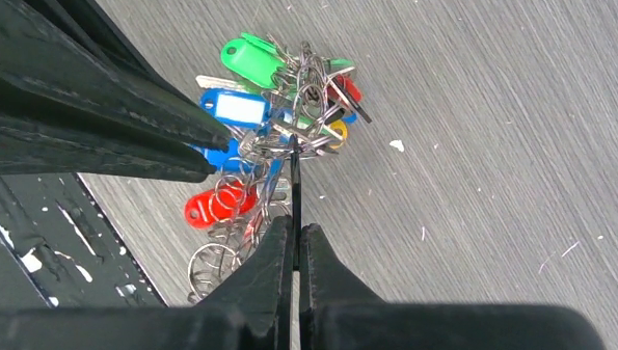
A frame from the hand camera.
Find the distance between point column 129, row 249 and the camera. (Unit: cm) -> 29.7 cm
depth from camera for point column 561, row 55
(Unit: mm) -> 318 mm
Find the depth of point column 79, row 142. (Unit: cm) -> 10.5 cm
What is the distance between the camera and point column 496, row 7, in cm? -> 31.0 cm
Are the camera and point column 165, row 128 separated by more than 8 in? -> no
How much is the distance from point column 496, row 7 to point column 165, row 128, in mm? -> 274 mm
